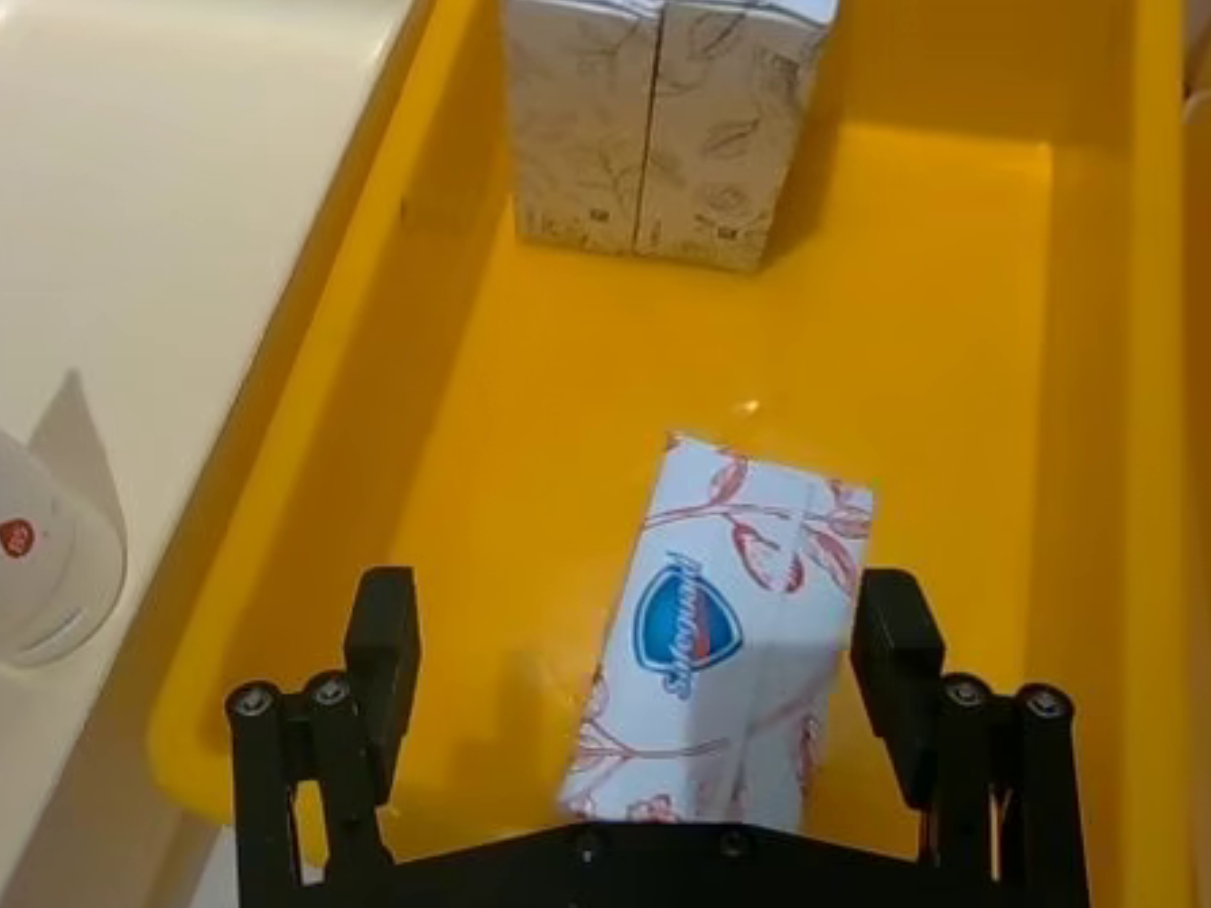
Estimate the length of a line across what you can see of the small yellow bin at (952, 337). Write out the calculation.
Actual size ≈ 17.7 cm
Opposite edges: (324, 295), (1179, 494)
Apparent size = √((1179 - 324)² + (494 - 295)²) = 878 px
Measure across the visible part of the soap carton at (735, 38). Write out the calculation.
Actual size ≈ 3.3 cm
Opposite edges: (664, 22), (817, 58)
Apparent size = √((817 - 664)² + (58 - 22)²) = 157 px
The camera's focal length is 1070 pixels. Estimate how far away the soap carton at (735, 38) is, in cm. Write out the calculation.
Depth = focal length · actual size / apparent size = 1070 · 3.3 / 157 = 22.5 cm
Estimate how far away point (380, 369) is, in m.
0.250
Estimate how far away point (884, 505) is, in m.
0.274
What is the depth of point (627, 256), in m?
0.312
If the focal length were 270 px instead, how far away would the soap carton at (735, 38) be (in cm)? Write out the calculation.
Depth = focal length · actual size / apparent size = 270 · 3.3 / 157 = 5.7 cm
